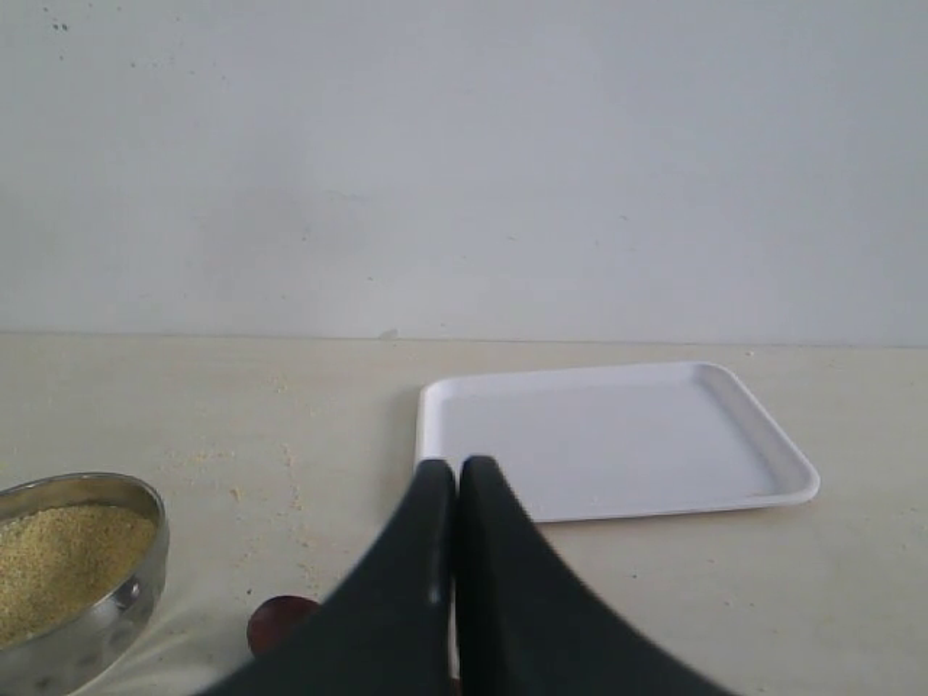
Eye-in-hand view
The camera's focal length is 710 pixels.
Query: The steel bowl at column 52, row 663 gets reached by a sideways scan starting at the image centre if the scan goes which way, left or right?
Result: left
Query: To lose sight of the steel bowl at column 52, row 663 as quickly as possible by panning, which way should the camera go, left or right?
Result: right
